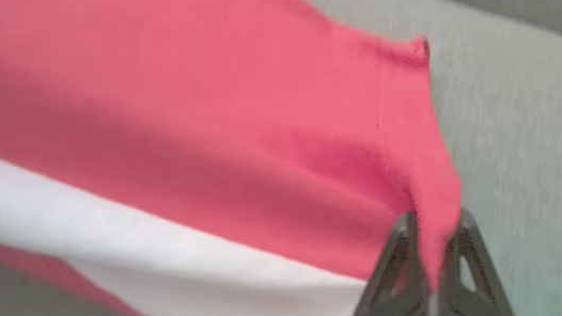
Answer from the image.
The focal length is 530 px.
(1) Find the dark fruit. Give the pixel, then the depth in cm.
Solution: Not in frame
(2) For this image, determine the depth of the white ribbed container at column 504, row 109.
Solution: Can't see any white ribbed container
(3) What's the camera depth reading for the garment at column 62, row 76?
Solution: 17.3cm
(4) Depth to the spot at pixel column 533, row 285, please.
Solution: 14.5cm
